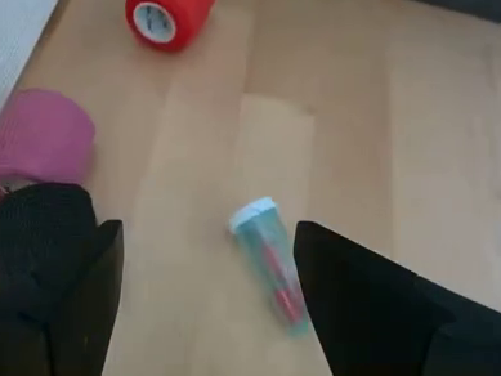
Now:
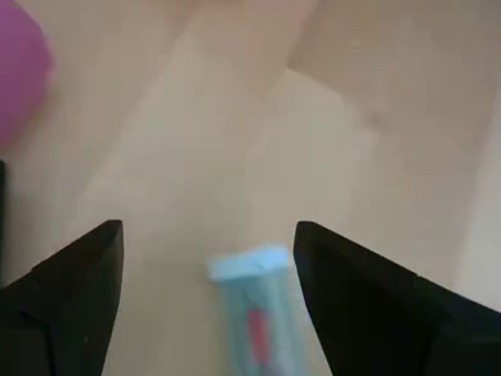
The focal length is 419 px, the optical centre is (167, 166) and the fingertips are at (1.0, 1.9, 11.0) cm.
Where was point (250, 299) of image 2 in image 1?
[259, 232]
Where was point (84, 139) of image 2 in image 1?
[127, 171]
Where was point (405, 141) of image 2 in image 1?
[333, 118]
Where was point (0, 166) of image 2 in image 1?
[86, 192]
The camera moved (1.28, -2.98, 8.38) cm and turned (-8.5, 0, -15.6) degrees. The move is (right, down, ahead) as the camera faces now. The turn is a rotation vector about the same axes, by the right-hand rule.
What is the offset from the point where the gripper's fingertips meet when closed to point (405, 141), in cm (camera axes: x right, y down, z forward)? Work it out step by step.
Same point in image 1: (333, 118)
Lens distortion: small
With the camera's turn undone = (333, 118) rotated by (8.5, 0, 15.6) degrees = (352, 102)
Parallax in x = 352 − 405 = -53 px
Pixels from centre = 352 − 167 = 185 px
Depth = (focal length × move right − pixels from centre × move ahead) ÷ parallax = (419 × 1.28 − 185 × 8.38) ÷ (-53) = (536.32 − 1550.3) ÷ (-53) = -1013.98 ÷ (-53) = 19.1 cm
Right of the camera ≈ 11.0 cm
Down from the camera ≈ -1.2 cm
Offset = (right, down, depth) − fingertips = (11.0, -1.2, 19.1) − (1.0, 1.9, 11.0) = (10.0, -3.1, 8.1) cm
If I closed now, would that point be between the fingertips? no
